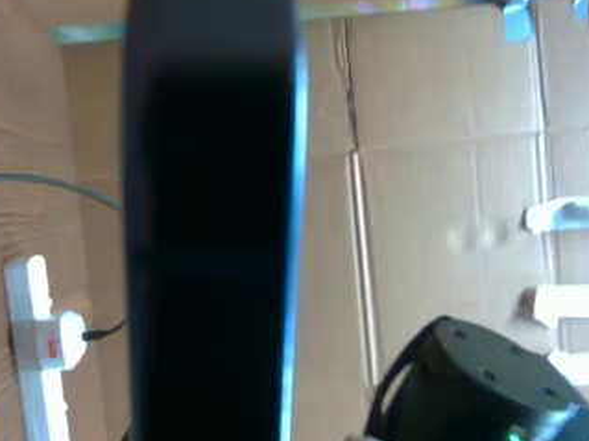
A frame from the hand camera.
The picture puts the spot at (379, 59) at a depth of 97.7 cm.
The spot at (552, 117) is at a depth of 102.8 cm.
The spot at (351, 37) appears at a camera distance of 96.8 cm.
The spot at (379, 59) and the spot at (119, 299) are 56.9 cm apart.
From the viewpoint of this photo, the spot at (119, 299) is 95.4 cm away.
